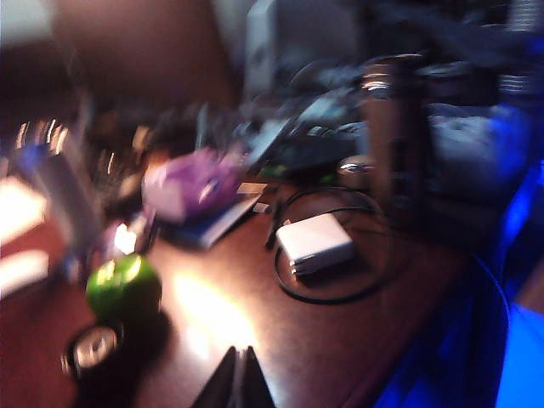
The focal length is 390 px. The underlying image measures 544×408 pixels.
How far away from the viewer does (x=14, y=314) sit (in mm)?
515

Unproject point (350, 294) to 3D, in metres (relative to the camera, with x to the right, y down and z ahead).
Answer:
(0.082, 0.102, 0.429)

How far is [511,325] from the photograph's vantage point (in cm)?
34.9

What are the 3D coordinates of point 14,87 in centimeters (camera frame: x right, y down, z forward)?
(-92.8, -40.7, 137.1)

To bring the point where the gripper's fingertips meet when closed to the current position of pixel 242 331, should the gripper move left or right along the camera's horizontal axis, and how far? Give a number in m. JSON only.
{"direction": "left", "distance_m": 0.028}

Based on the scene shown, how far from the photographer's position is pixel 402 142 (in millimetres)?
466

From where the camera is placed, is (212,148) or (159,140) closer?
(212,148)

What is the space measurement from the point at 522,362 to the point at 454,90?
1.960ft

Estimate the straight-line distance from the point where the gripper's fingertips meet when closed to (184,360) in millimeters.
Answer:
333

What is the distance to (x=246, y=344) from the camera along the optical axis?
39.8 centimetres

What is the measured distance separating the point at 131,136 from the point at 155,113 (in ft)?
0.316

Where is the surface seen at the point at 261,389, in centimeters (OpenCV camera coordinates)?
(-0.3, 3.9, 8.2)

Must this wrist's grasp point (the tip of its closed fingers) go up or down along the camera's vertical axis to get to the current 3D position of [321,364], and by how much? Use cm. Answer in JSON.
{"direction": "down", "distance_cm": 11.3}

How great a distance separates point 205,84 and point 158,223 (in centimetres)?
41.4

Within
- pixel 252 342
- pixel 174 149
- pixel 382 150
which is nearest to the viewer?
pixel 252 342

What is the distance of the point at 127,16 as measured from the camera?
949 mm

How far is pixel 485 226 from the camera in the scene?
0.500m

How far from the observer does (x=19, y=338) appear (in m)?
0.467

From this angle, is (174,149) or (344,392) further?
(174,149)

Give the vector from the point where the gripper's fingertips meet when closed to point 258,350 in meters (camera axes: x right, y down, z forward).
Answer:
(-0.009, 0.111, 0.293)

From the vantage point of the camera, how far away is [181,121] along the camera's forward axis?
104.5 centimetres

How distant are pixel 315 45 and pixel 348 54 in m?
0.108

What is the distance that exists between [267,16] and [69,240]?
839mm

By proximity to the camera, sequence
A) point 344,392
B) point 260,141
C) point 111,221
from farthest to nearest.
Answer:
point 260,141
point 111,221
point 344,392

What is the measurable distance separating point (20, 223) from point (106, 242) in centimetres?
25.8

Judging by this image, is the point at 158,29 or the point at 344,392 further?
the point at 158,29

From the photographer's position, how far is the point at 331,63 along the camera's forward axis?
1.109 meters
